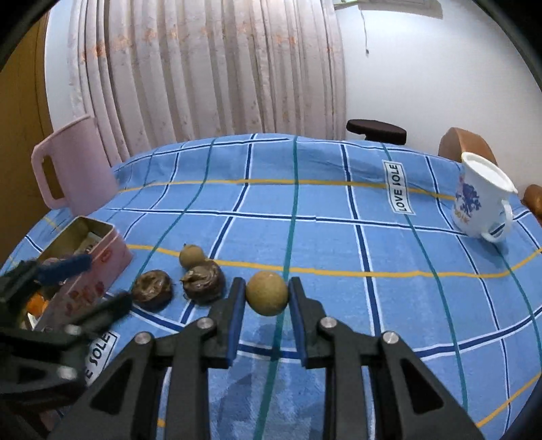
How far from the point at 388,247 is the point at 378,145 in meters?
0.20

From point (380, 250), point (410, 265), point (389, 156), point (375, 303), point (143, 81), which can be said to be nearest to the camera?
point (375, 303)

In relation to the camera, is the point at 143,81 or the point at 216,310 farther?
the point at 143,81

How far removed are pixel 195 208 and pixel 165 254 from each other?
0.303ft

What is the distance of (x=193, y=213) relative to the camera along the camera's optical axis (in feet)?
0.92

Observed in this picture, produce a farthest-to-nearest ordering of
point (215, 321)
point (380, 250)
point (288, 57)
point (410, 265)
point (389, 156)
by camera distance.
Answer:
point (288, 57), point (389, 156), point (380, 250), point (410, 265), point (215, 321)

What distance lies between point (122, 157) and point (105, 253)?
92.1 cm

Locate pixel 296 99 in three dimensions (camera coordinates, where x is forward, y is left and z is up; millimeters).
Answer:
(1499, -271, 1131)

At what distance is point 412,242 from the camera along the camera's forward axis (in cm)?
19.2

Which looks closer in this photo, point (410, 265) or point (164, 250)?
point (410, 265)

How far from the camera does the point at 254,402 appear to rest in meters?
0.10

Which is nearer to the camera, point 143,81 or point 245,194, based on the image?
point 245,194

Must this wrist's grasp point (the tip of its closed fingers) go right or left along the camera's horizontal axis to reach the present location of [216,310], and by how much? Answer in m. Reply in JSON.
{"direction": "left", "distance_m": 0.023}

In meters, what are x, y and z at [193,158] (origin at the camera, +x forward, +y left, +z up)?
(0.358, 0.133, 0.137)

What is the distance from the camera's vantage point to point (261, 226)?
24.1 cm

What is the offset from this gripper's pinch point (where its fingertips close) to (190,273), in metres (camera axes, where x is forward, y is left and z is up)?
(0.035, 0.063, 0.001)

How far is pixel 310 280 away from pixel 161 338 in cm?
13.4

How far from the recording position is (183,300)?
16.9cm

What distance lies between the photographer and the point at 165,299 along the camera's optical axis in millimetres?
164

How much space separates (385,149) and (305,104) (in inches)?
67.46

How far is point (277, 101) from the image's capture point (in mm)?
1355

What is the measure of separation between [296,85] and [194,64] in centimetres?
93.5

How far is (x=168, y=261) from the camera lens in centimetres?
20.7

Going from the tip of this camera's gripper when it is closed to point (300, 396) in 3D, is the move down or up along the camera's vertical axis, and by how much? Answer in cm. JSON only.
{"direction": "down", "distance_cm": 6.9}

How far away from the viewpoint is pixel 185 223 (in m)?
0.26

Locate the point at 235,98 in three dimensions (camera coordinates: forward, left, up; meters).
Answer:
(1.153, 0.192, 0.875)

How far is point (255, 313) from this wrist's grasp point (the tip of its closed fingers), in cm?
3.9
